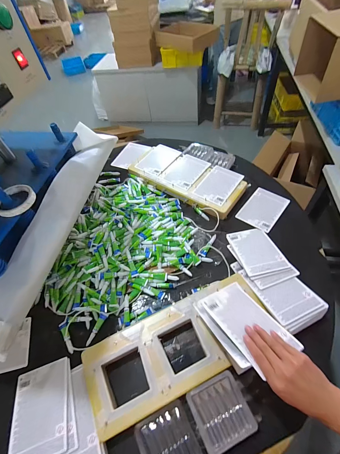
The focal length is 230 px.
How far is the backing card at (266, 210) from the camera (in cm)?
76.1
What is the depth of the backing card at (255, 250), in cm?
65.2
